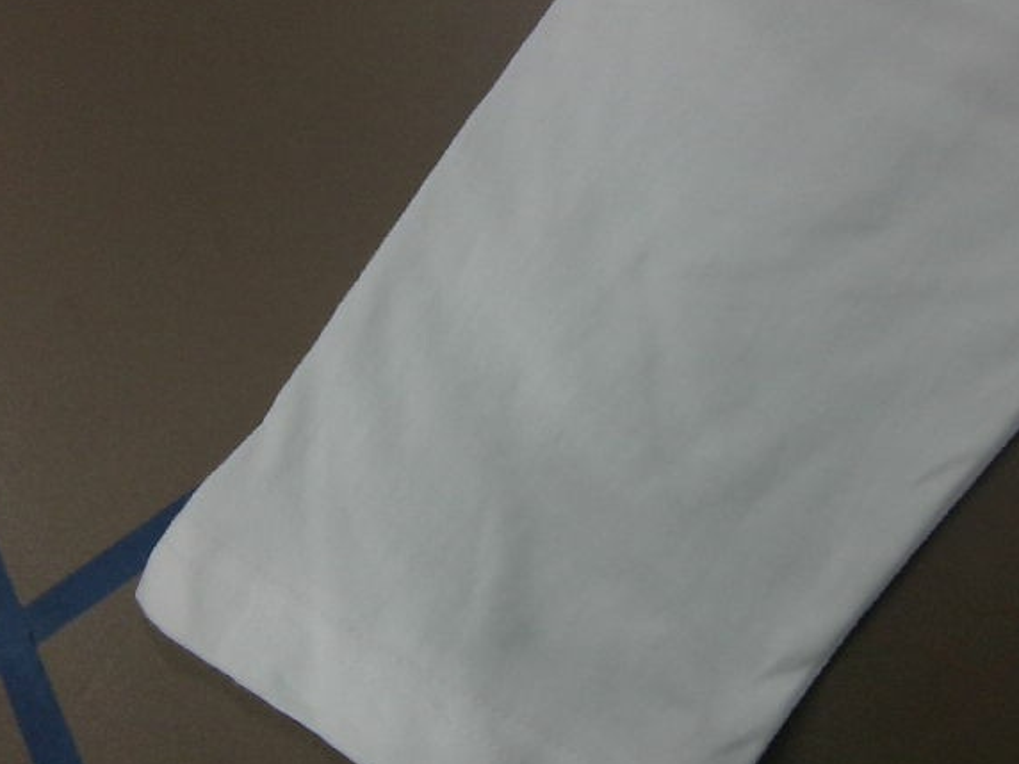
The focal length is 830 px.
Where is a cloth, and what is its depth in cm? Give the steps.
Location: (759, 250)
Edge pixels: (446, 151), (943, 513)
Size in pixels = √((943 − 446)² + (513 − 151)²) = 615 px
True size ≈ 14.4 cm
Distance from the camera = focal length × true size ÷ size in pixels = 830 × 14.4 ÷ 615 = 19.4 cm
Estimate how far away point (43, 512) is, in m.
0.198
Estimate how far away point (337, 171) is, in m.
0.217
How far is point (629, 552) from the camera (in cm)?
17.3
